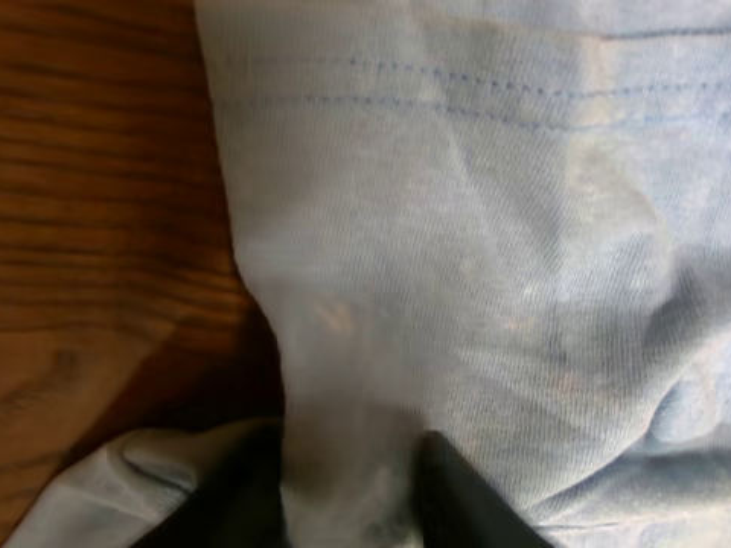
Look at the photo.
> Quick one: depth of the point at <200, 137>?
8.8 centimeters
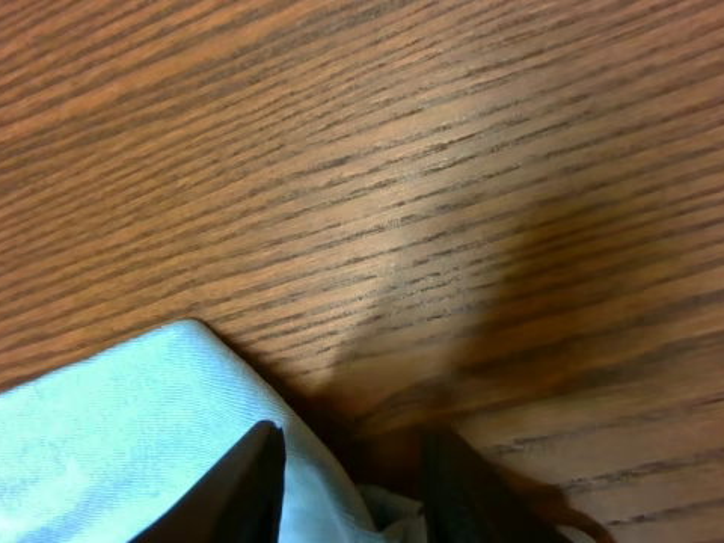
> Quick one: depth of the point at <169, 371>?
12.9 centimeters
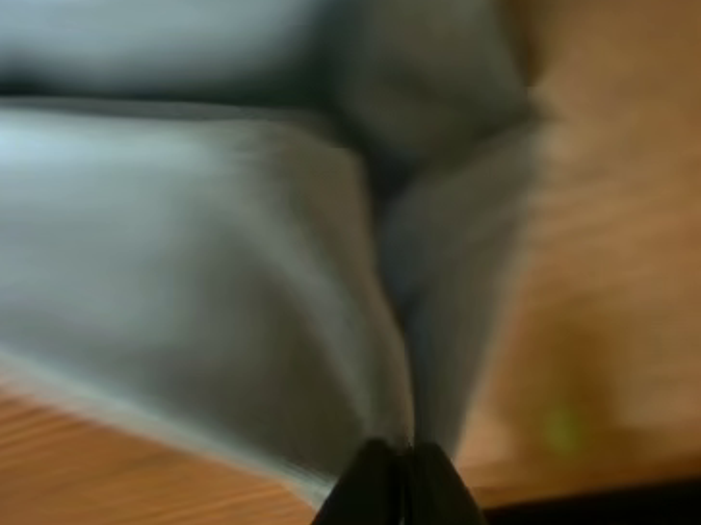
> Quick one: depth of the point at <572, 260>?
20.8 centimeters
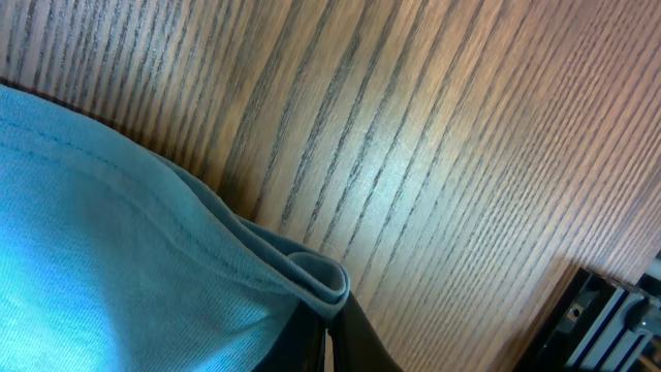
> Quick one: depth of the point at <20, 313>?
10.5 centimeters
